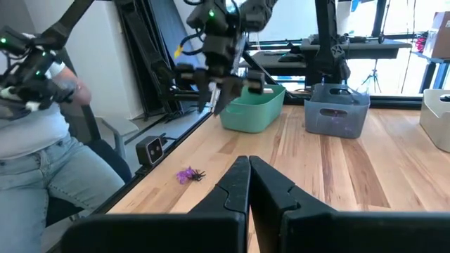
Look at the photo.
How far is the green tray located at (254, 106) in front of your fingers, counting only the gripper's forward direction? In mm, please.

About 415 millimetres along the axis.

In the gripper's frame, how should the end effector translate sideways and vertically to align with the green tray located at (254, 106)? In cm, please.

Shift 4.6 centimetres right and 8.6 centimetres down.

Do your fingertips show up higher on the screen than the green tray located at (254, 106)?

No.

